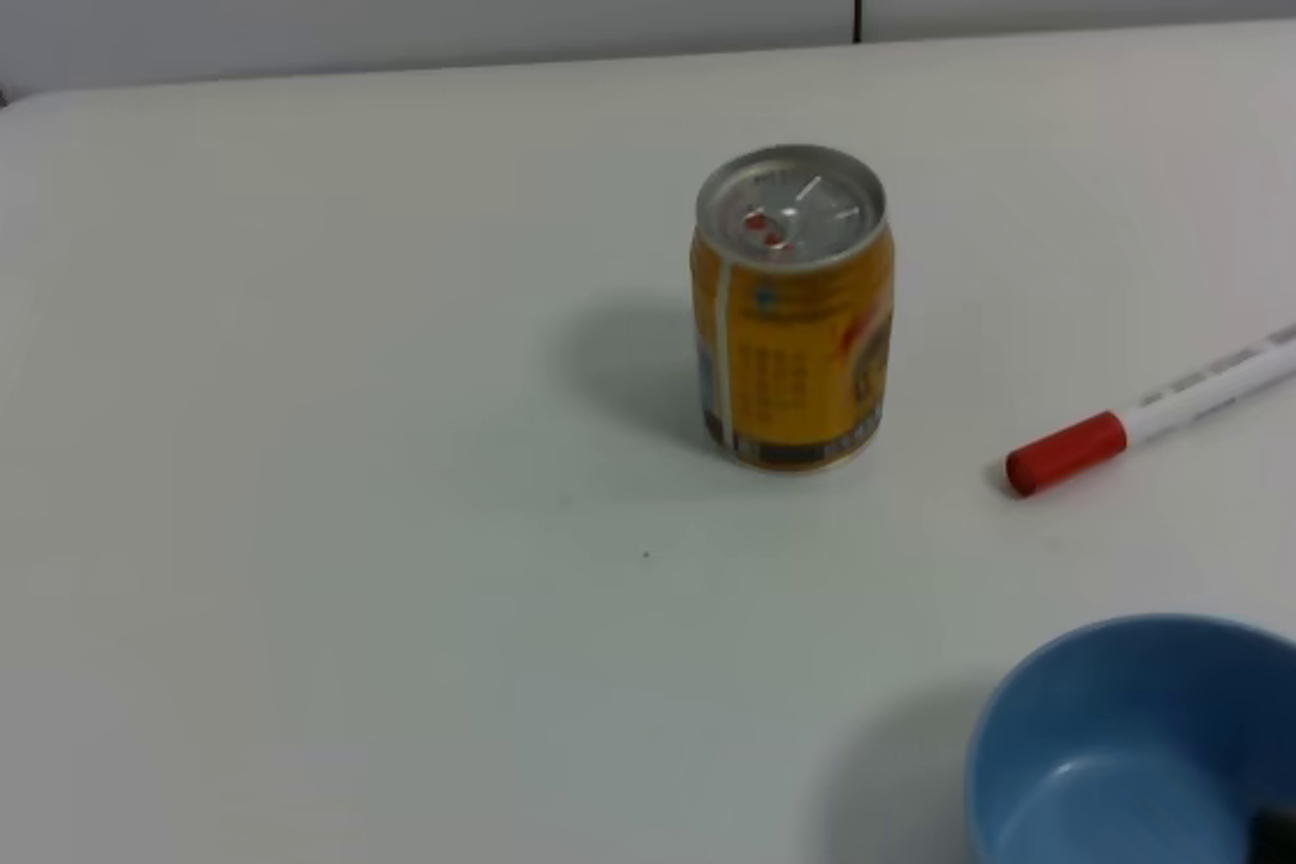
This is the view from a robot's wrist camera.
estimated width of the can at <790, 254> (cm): 6.4
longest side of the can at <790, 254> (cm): 11.0
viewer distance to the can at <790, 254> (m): 0.440
